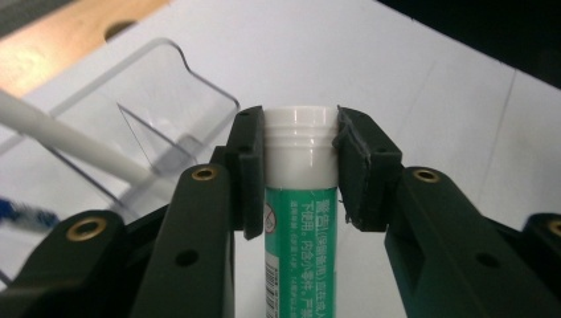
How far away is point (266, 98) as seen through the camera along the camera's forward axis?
0.288m

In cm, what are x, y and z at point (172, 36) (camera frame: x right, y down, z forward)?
(-11.8, -13.4, 31.2)

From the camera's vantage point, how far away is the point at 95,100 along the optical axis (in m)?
0.149

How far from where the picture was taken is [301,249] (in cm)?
9.4

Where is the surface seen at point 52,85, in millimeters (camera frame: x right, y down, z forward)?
(-210, -68, 261)

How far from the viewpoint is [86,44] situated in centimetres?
31.3

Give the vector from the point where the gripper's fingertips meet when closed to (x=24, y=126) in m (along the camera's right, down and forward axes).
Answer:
(-0.112, -0.009, 0.012)

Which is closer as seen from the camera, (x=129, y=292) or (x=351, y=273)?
(x=129, y=292)

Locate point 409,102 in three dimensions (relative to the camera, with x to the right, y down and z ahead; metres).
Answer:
(0.141, -0.062, 0.313)

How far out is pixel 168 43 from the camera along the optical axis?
1.003ft

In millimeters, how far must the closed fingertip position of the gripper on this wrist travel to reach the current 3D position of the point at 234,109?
181

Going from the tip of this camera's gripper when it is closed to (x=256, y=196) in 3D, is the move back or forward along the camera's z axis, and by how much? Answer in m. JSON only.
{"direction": "back", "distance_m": 0.027}

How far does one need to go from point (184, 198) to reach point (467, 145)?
1.037 ft

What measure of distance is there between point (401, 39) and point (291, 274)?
364mm

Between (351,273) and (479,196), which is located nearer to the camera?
(351,273)

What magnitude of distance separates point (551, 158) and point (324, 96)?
9.86 inches

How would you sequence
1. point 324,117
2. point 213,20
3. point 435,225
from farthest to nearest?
point 213,20
point 324,117
point 435,225

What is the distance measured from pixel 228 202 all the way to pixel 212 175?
1.3cm

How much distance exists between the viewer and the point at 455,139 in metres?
0.298

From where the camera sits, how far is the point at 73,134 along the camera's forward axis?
0.137m

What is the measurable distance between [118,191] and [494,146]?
0.363 meters

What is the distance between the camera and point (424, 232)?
6.2 centimetres

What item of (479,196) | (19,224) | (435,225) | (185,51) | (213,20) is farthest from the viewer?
(213,20)

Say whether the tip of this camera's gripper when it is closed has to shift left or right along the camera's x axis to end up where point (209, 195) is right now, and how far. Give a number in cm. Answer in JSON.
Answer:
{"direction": "left", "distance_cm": 2.2}

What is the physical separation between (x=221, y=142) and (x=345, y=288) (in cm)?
15.7

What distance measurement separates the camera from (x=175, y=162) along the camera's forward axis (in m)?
0.233

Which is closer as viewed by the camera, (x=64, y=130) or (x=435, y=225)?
(x=435, y=225)
